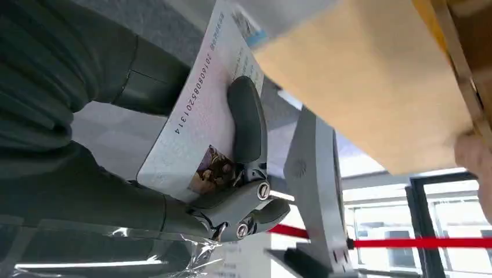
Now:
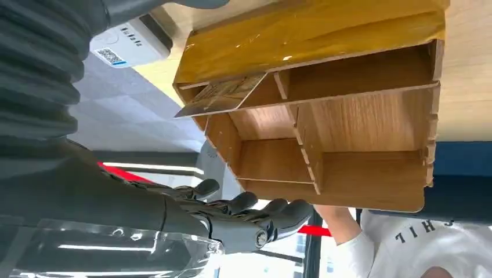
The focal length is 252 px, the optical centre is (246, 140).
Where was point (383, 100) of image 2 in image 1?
out of view
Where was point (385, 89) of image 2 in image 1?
out of view
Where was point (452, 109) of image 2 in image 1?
out of view
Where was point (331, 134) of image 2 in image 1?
out of view
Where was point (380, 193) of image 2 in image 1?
out of view
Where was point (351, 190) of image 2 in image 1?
out of view
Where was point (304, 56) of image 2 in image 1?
out of view
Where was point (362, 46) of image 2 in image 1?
out of view
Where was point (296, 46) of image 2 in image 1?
out of view
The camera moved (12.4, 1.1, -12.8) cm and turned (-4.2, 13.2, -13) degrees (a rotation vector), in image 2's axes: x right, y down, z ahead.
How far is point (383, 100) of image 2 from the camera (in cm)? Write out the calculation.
In image 1: out of view, so can't triangulate
Depth by eye ~ 22.1 cm
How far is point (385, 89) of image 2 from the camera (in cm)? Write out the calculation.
In image 1: out of view, so can't triangulate
Depth by eye ~ 16.2 cm
